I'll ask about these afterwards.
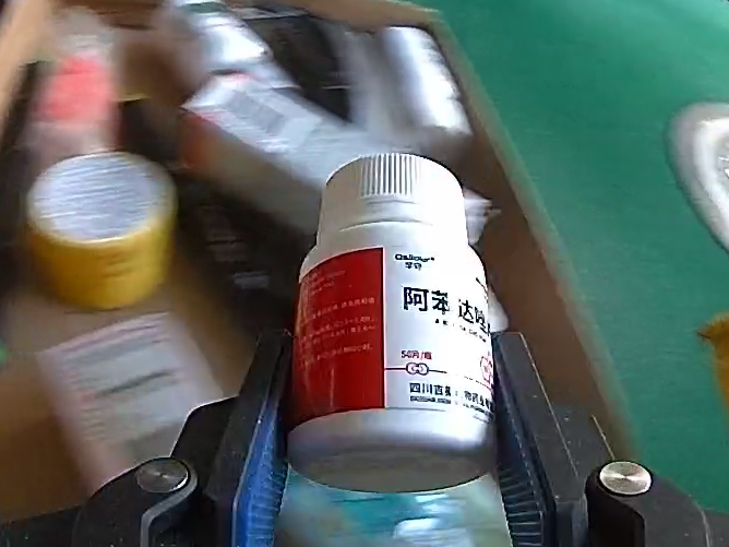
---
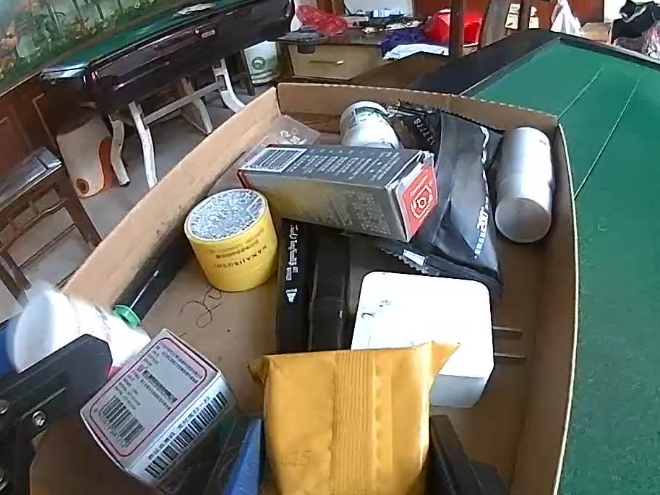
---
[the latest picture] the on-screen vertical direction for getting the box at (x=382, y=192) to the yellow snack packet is down
